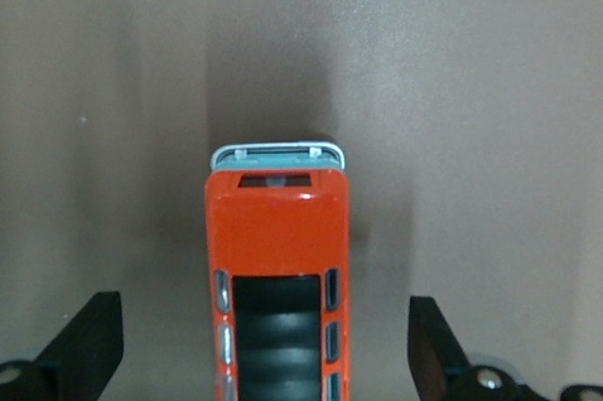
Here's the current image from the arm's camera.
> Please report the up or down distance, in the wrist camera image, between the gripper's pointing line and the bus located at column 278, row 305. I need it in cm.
up by 0.6 cm
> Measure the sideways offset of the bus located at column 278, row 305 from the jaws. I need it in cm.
right by 0.3 cm
